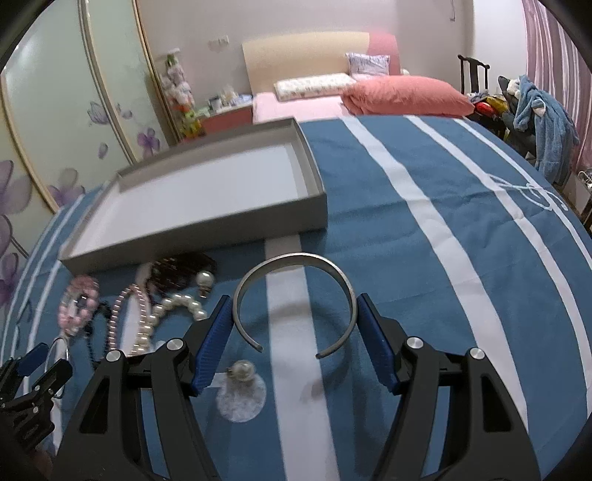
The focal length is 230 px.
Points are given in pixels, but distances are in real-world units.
dist point (327, 78) to point (336, 83) - 20.6cm
dist point (352, 76) to point (236, 248) - 212.1cm
dist point (150, 265) to point (380, 363) - 20.1cm
estimated depth of point (336, 83) - 145.4cm
point (236, 248) vs point (380, 363) nearer - Point (380, 363)
point (327, 78) z distance from camera - 157.9cm
closest to lens, point (369, 167) or point (352, 76) - Point (369, 167)
